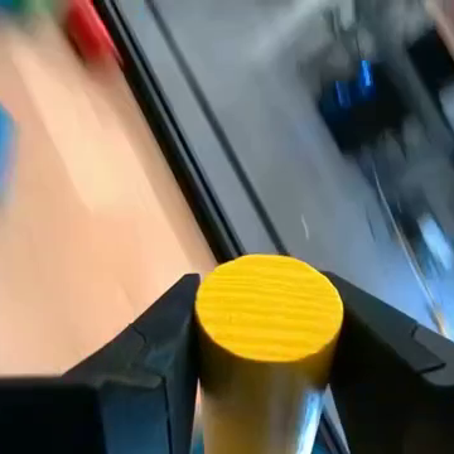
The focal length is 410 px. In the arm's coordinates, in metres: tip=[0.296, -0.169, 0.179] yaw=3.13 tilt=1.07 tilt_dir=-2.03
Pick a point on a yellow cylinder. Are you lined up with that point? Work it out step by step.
Yellow cylinder: pixel (269, 307)
Going straight down, the gripper lands at: (26, 394)
Gap right in the picture ≈ -0.015 m (measured in the arm's xy plane; from this camera angle, the point appears right of the landing spot)
Gap up in the picture ≈ -0.012 m (measured in the arm's xy plane; from this camera angle, the point appears above the landing spot)
Picture right, in the arm's axes = (cos(yaw), sin(yaw)) = (cos(3.13), sin(3.13)) = (-1.000, 0.012)
Picture up, in the arm's axes = (-sin(yaw), cos(yaw)) = (-0.012, -1.000)
Move = gap right × picture right + gap up × picture up = -0.015 × (-1.000, 0.012) + (-0.012) × (-0.012, -1.000) = (0.015, 0.012) m
New position = tip + move = (0.296, -0.169) + (0.015, 0.012) = (0.311, -0.157) m
Length of the move = √(0.015² + 0.012²) = 0.019 m
Lined up (within 0.02 m)? 0.019 < 0.02, so yes
